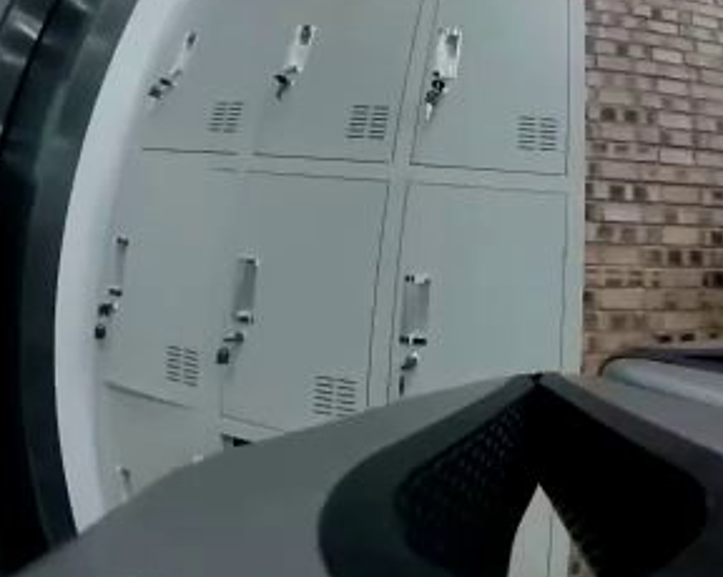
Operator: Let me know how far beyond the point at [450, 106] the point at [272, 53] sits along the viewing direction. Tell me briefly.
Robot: Around 11.1 cm deeper.
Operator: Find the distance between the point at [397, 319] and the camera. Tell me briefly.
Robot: About 60.4 cm from the camera.
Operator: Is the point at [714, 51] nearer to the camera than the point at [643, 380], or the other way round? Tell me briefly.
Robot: The point at [643, 380] is nearer.
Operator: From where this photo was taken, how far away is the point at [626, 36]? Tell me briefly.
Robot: Maybe 79.9 cm.
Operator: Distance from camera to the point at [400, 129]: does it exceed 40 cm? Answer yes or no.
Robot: Yes.
